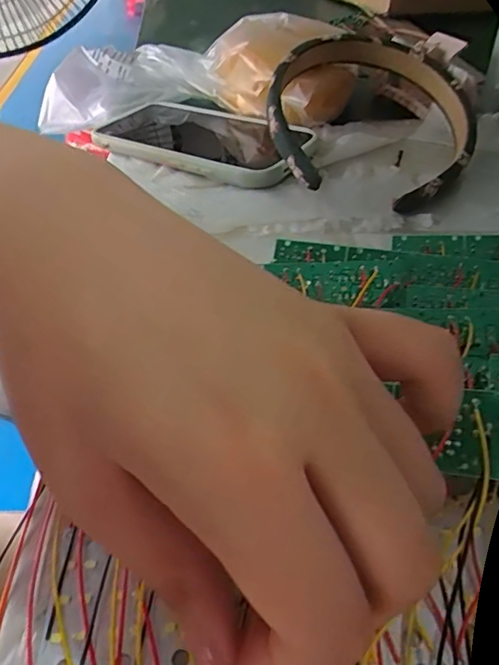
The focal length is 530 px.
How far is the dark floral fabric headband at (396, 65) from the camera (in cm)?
34.4
